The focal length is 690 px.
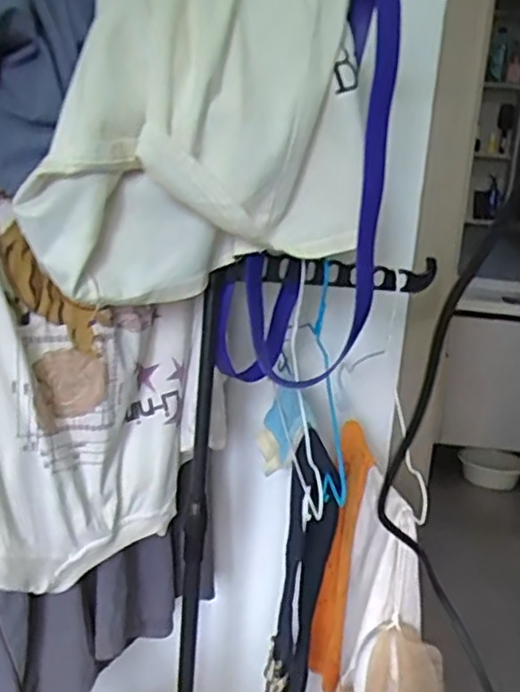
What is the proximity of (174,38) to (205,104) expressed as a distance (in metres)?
0.066

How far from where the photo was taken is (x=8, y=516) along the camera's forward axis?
2.285 ft

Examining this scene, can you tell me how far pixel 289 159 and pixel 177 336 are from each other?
0.884 ft

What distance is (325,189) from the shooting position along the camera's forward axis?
75.5 centimetres

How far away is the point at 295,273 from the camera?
819 millimetres

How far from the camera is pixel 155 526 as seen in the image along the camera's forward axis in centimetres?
86.8

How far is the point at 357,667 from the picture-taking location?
0.768 metres

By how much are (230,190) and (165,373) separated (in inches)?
10.93

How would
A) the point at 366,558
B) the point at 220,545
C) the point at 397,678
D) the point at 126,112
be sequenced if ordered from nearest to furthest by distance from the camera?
the point at 126,112 → the point at 397,678 → the point at 366,558 → the point at 220,545

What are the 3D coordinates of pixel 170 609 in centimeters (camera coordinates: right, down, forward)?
(-12.8, 37.5, 97.2)

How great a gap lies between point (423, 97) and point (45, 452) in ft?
2.156

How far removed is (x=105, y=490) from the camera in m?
0.800

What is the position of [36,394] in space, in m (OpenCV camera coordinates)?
(-0.230, 0.050, 0.707)

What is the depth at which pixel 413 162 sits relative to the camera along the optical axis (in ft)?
3.087

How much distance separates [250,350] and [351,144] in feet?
0.910

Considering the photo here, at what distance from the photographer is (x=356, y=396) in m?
1.079

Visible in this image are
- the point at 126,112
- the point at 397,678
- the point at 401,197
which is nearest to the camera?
the point at 126,112

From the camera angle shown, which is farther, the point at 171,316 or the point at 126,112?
the point at 171,316

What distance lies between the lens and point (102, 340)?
29.86 inches

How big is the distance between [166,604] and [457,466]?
202.4 centimetres

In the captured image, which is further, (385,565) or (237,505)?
(237,505)

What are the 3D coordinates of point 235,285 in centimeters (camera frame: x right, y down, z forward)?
(-2.8, -7.0, 79.2)

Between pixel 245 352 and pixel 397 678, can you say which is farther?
pixel 245 352
